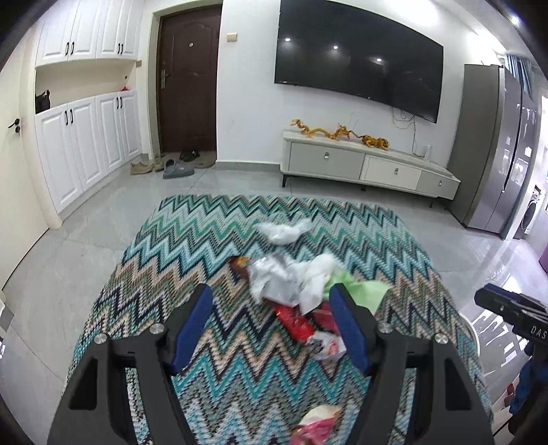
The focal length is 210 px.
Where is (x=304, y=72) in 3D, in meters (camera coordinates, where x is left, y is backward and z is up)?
(-0.257, -1.266, 1.216)

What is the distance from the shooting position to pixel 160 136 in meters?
2.227

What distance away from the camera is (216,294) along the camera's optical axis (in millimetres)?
267

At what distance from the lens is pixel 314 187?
1.663 metres

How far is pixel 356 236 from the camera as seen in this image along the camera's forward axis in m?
0.387

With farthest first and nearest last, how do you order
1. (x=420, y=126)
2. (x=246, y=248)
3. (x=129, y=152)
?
(x=129, y=152)
(x=420, y=126)
(x=246, y=248)

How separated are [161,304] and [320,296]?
0.204m

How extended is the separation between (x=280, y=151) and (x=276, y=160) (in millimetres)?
88

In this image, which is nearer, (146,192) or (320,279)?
(320,279)

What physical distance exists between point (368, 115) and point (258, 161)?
42.60 inches

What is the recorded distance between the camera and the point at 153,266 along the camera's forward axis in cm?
29.5

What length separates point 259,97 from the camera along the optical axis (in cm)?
146.5

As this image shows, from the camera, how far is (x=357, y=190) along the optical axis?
5.602 ft

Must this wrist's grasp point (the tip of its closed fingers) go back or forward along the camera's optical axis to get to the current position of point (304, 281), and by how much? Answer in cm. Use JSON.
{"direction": "forward", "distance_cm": 9.6}

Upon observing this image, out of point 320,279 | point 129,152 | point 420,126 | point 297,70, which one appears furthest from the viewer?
point 129,152

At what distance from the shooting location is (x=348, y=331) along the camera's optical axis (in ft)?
0.266

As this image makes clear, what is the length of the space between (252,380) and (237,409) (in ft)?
0.123

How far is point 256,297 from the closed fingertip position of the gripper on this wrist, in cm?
10.6

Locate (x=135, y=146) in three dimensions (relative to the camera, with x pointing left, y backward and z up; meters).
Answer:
(1.611, -1.980, 1.010)

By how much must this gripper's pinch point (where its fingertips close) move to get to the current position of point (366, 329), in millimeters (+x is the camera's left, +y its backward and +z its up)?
(-39, 58, -5)

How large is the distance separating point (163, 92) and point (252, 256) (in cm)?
264.3

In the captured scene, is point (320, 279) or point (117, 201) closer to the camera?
point (320, 279)

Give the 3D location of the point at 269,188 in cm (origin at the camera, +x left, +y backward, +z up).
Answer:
(1.6, -160.7, 33.0)

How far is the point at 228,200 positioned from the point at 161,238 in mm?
177

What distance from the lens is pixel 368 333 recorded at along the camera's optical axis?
70 millimetres

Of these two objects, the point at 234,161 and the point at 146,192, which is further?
the point at 234,161

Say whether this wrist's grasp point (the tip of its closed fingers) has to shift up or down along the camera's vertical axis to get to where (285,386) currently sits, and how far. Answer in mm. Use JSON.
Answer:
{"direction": "down", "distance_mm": 128}
